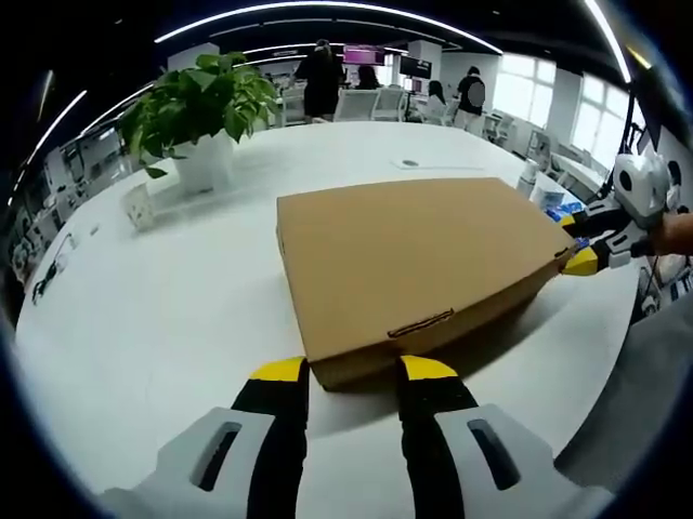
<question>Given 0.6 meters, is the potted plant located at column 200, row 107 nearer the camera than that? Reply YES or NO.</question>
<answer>YES</answer>
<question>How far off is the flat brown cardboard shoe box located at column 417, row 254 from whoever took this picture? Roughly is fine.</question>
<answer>0.14 meters</answer>
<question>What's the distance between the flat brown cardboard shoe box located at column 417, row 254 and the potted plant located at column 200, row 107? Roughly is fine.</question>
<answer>0.41 meters</answer>
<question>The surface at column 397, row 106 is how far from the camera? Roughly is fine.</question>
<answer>2.38 meters</answer>
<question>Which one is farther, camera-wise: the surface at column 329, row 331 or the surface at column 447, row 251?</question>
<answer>The surface at column 447, row 251</answer>
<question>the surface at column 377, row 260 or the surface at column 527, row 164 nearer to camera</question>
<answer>The surface at column 377, row 260</answer>
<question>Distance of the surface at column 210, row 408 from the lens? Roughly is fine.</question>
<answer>0.13 meters</answer>
